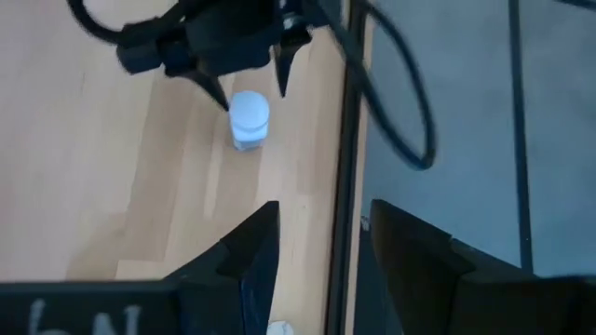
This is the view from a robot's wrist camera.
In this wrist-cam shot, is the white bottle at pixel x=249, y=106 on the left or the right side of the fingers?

I'd say left.

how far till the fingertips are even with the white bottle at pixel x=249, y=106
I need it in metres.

Around 0.205 metres to go.

